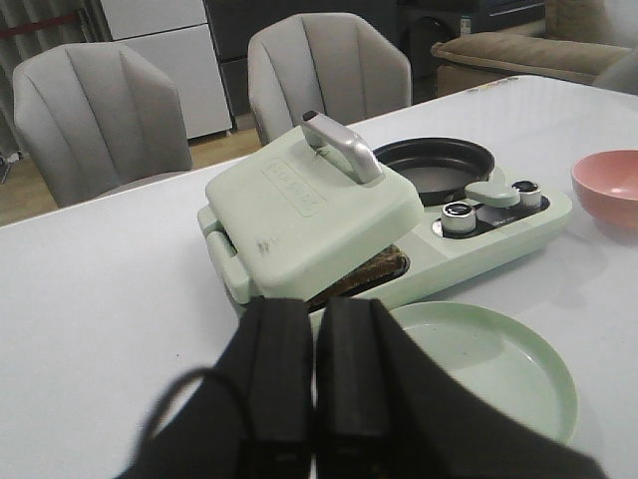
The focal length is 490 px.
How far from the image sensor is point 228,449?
65 millimetres

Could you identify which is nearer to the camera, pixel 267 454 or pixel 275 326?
pixel 267 454

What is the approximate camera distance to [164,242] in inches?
26.87

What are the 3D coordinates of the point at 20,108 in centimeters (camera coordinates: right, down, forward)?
(-85.3, -31.0, 140.4)

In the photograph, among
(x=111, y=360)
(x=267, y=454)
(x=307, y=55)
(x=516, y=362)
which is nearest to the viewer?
(x=267, y=454)

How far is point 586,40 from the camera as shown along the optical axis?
1756mm

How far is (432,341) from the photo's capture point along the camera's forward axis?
44.3cm

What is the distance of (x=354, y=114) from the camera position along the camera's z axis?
1461mm

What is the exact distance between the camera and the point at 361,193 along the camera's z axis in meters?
0.440

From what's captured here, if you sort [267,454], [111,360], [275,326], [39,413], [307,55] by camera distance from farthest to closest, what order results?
[307,55] → [111,360] → [39,413] → [275,326] → [267,454]

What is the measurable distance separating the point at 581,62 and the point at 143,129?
1372 mm

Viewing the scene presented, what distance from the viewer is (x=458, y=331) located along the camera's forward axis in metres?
0.449

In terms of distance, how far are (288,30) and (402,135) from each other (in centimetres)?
65.7

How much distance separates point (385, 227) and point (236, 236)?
0.489ft

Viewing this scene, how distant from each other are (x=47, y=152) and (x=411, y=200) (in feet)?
4.456

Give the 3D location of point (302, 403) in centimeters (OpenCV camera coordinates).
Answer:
(-0.3, 3.0, 8.0)

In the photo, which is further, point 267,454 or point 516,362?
point 516,362

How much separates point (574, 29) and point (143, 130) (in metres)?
1.553

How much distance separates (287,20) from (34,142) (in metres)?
0.804

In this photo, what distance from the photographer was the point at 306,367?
0.293 feet

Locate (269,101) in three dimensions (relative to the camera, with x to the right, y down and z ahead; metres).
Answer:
(-0.136, -0.313, 1.320)

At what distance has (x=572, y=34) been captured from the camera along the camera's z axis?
1774mm

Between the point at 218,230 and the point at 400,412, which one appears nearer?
the point at 400,412
